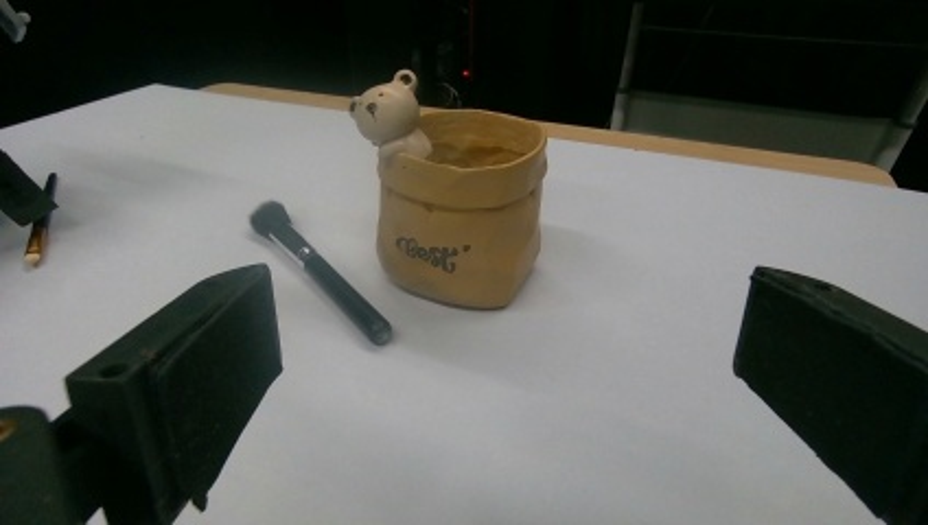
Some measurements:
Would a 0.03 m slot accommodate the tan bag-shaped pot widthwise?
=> Nope.
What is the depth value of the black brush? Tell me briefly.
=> Somewhere near 0.286 m.
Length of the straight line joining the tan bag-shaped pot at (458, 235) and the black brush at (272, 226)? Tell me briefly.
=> Just about 0.138 m.
